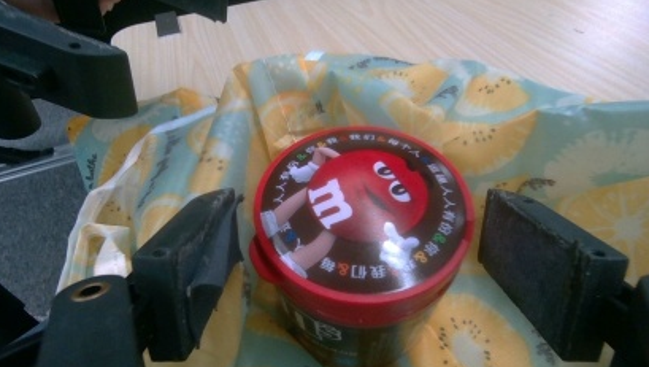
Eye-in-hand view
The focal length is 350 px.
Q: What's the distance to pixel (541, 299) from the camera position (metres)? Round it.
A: 0.07 m
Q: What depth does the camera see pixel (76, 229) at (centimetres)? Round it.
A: 13 cm
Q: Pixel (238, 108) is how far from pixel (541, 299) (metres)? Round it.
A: 0.10 m
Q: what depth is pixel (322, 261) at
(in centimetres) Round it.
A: 9 cm
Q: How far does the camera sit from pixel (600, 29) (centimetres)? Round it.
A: 30 cm
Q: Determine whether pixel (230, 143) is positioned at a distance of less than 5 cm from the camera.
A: No
